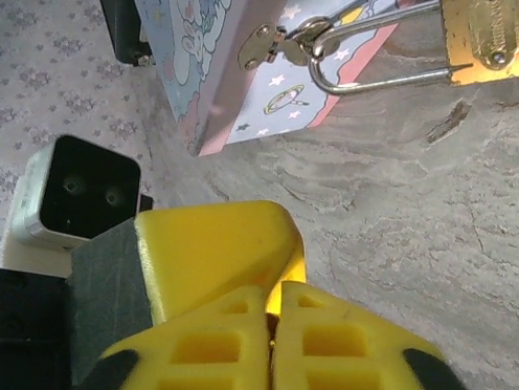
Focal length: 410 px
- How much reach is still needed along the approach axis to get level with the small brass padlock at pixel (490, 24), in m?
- Roughly 0.051 m
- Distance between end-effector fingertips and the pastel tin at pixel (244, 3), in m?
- Roughly 0.088 m
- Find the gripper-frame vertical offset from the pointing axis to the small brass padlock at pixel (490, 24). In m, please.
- Up 0.054 m
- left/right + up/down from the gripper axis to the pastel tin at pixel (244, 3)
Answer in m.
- Left 0.008 m, up 0.058 m
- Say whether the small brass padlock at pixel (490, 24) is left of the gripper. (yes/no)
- No
